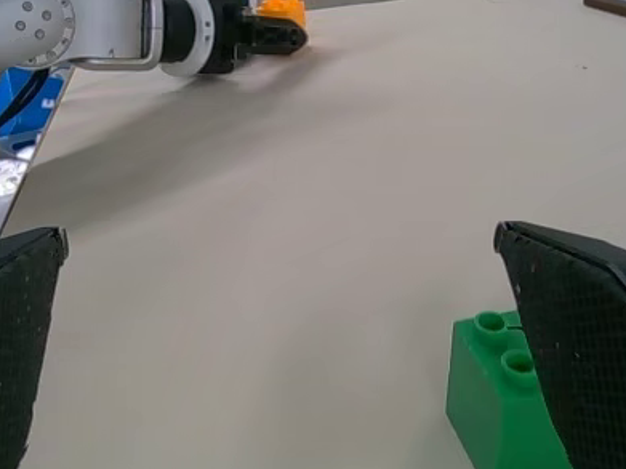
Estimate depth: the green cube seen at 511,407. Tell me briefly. Roughly 17.0 centimeters.
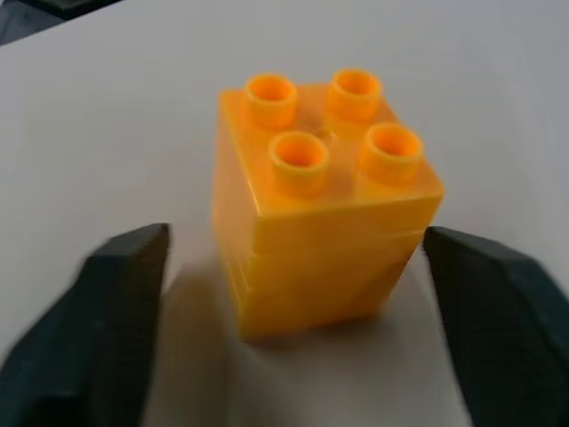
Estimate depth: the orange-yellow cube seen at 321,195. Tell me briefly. Roughly 7.6 centimeters.
